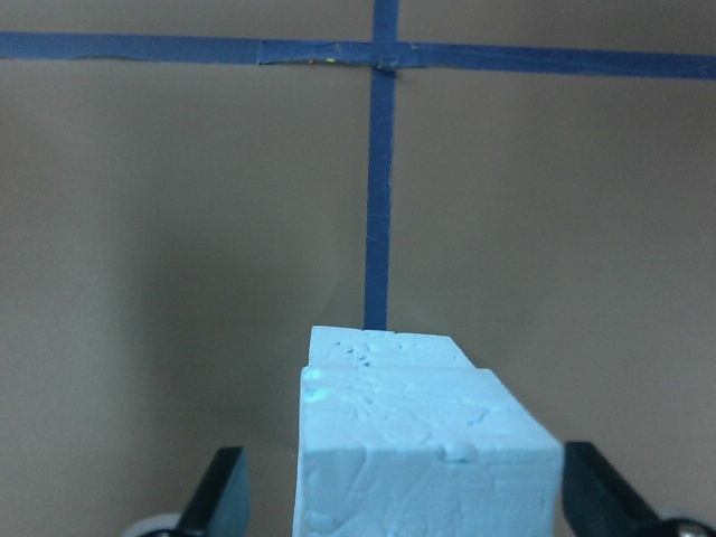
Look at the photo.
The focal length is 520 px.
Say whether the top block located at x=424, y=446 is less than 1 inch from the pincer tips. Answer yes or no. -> No.
